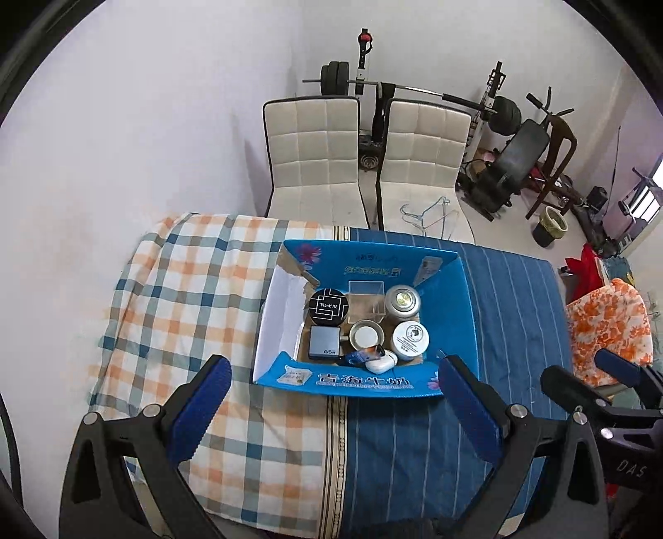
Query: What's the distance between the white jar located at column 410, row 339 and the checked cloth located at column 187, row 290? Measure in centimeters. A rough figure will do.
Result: 48cm
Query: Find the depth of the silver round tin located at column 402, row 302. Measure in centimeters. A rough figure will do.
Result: 44cm
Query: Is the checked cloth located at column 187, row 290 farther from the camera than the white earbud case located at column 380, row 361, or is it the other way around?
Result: The checked cloth
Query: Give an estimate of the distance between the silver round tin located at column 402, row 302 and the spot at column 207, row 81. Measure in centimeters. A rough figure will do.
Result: 91cm
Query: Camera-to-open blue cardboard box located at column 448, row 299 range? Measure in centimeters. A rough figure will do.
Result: 43cm
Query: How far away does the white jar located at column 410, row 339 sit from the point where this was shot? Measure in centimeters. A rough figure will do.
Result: 42cm
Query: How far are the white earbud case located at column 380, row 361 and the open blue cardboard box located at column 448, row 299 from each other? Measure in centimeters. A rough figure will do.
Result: 17cm
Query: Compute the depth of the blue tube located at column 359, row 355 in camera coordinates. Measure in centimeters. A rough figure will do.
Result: 41cm
